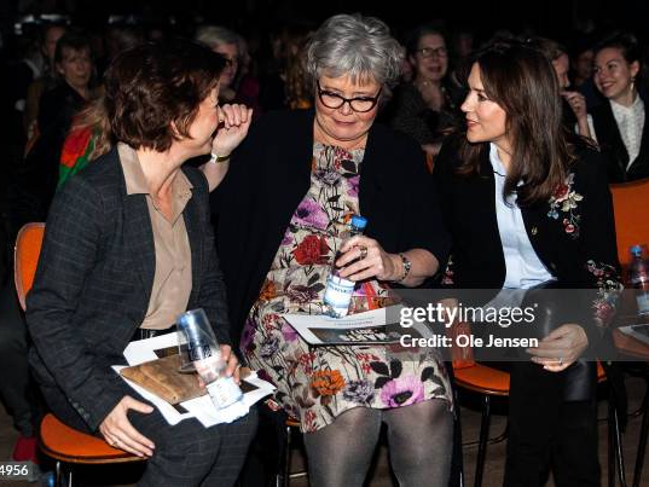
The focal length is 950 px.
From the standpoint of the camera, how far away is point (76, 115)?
3.10 meters

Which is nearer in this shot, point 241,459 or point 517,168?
point 241,459

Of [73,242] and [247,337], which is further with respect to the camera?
[247,337]

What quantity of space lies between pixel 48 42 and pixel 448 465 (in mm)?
4873

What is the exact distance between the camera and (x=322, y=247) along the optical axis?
9.07 ft

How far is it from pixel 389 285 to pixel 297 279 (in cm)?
29

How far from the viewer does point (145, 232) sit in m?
2.37

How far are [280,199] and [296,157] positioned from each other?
0.15 metres

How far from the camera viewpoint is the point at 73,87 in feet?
16.7

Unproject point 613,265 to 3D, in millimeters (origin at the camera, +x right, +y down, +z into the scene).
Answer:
(859, 65, 2843)

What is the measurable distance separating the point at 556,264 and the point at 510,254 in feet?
0.48

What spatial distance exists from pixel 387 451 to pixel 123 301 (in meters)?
1.49

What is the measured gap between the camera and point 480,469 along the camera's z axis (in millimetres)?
3009

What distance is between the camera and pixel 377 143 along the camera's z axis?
2.91m

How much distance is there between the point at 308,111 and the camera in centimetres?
296

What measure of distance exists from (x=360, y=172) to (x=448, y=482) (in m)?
0.93

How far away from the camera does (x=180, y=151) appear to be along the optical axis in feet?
8.02

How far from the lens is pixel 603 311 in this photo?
276 centimetres

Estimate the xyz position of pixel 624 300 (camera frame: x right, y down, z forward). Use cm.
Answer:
(94, 18, 301)

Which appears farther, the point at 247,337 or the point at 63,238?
the point at 247,337

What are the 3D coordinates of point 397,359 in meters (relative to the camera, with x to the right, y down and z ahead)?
(0.19, 0.31, 2.51)
